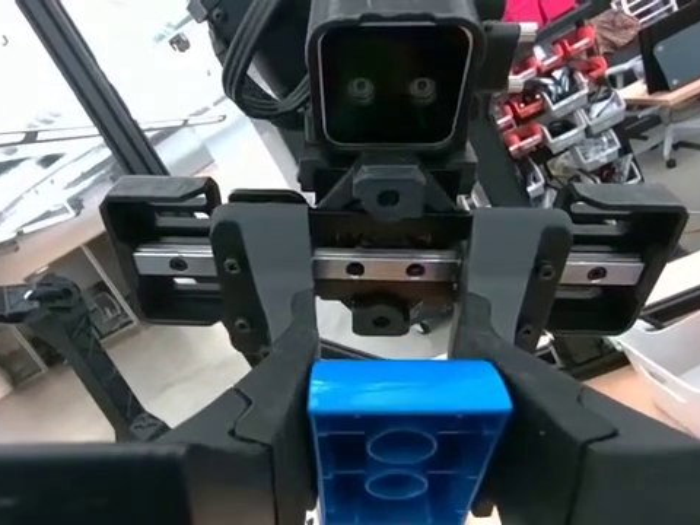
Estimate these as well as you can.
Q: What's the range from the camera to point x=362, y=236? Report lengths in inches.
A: 6.3
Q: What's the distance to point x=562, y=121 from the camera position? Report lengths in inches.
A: 77.0
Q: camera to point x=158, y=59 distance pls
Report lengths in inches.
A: 161.1
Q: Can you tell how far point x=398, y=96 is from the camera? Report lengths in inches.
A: 5.8
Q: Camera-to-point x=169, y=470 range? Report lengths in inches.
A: 1.3
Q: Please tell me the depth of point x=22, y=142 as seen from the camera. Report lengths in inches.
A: 152.7
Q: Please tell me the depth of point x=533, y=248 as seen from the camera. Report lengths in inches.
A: 5.4
